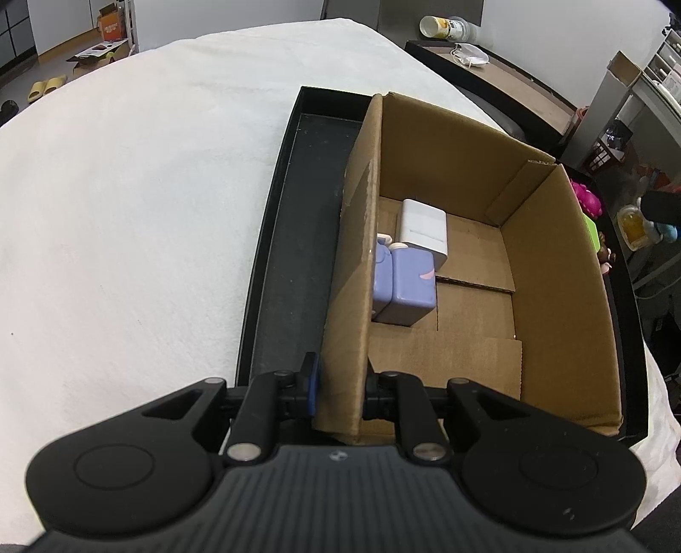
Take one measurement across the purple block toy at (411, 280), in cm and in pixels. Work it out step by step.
Physical size ~ 4.8 cm
Edges: (402, 325), (418, 249)
Apparent size = sqrt((418 - 402)**2 + (325 - 249)**2) = 78 px
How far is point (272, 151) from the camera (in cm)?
27.2
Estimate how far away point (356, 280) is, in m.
0.123
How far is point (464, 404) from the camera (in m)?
0.077
